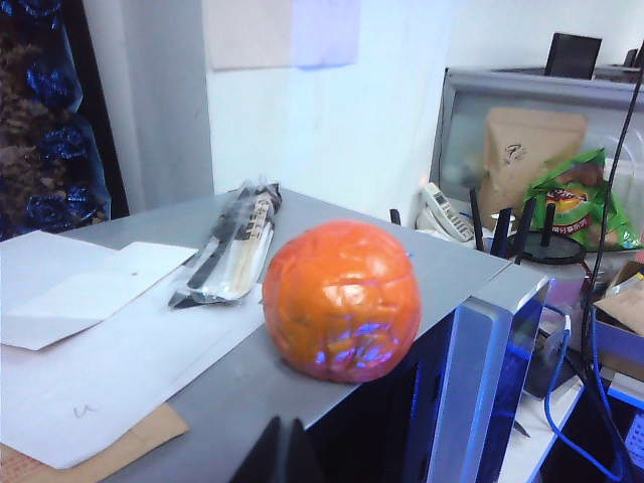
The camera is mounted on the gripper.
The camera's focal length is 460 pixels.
[request] Need the left-right offset of the brown envelope @ [162, 425] wrt the fingertips. Round it. Tell me briefly.
[reply] Close to 6 cm left.
[request] How far does the hand have to reach forward to get level with the brown envelope @ [162, 425]? Round it. Tell me briefly.
[reply] 7 cm forward.
